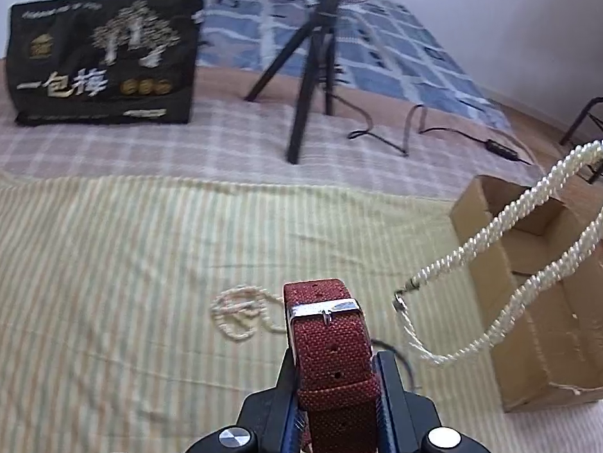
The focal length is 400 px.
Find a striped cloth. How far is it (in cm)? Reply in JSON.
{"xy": [22, 330], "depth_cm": 22.1}
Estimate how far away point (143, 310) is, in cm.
27.1
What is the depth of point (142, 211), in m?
0.324
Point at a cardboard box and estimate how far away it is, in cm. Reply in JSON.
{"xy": [568, 350], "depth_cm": 37.8}
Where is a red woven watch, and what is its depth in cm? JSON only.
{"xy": [340, 390], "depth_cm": 9.5}
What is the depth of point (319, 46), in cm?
39.3
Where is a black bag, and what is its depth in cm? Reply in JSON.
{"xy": [108, 57], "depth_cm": 33.6}
